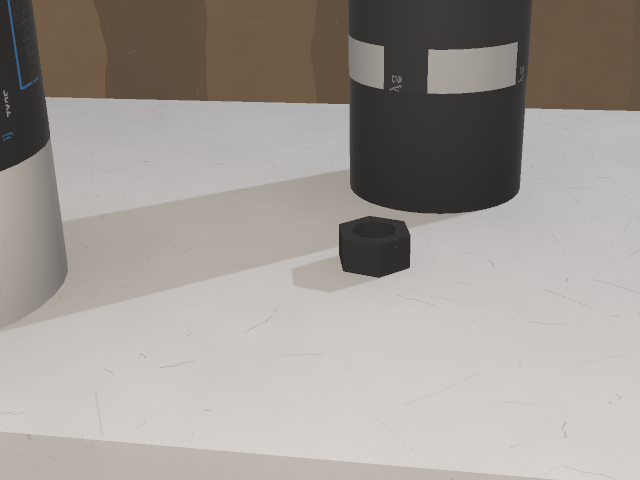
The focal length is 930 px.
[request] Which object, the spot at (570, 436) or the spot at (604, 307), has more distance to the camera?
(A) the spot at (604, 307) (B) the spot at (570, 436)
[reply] A
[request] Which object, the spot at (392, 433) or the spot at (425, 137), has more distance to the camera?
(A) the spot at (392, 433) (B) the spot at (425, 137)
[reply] B
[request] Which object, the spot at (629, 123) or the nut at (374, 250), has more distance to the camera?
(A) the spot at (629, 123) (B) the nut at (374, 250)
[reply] A
